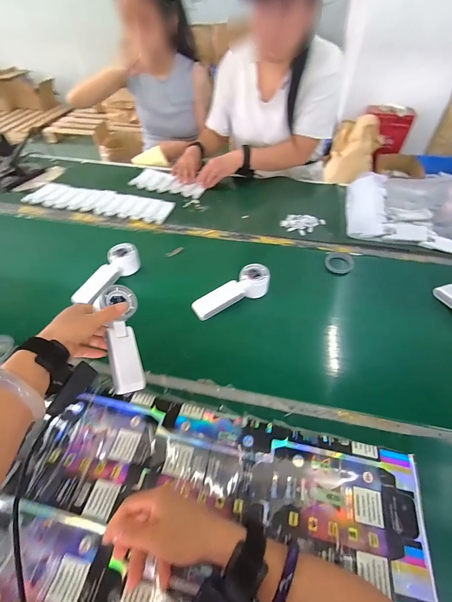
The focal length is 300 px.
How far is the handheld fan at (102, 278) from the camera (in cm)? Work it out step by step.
Edge pixels: (70, 301), (138, 251)
Physical size ≈ 18.1 cm
Apparent size = √((138 − 70)² + (301 − 251)²) = 84 px
Distance from the camera = focal length × physical size ÷ apparent size = 300 × 18.1 ÷ 84 = 64.6 cm
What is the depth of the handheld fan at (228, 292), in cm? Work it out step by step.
Edge pixels: (199, 319), (269, 270)
Physical size ≈ 17.6 cm
Apparent size = √((269 − 199)² + (319 − 270)²) = 85 px
Distance from the camera = focal length × physical size ÷ apparent size = 300 × 17.6 ÷ 85 = 62.1 cm
